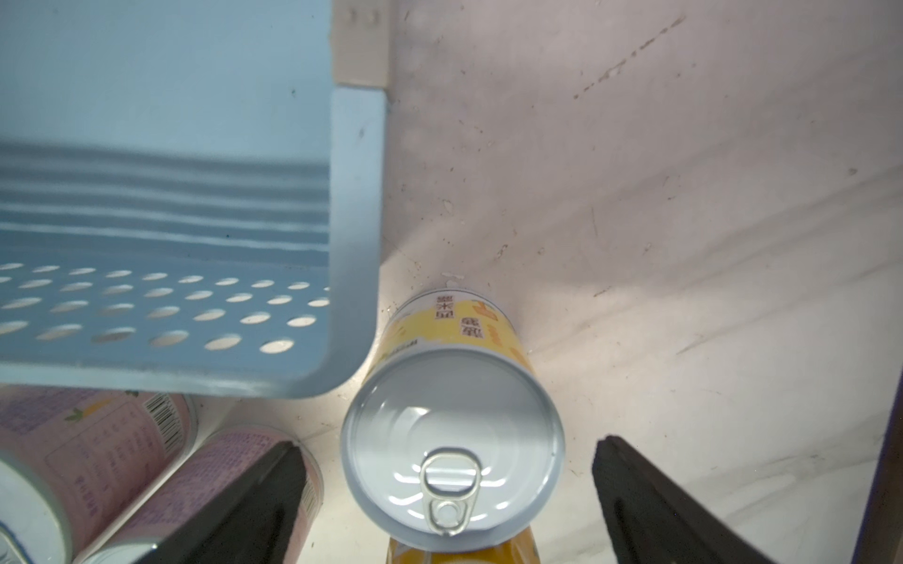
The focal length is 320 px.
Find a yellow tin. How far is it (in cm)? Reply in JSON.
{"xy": [454, 391], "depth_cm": 10.4}
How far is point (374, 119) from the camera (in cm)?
6.4
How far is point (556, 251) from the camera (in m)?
0.156
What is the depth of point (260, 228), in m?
0.149
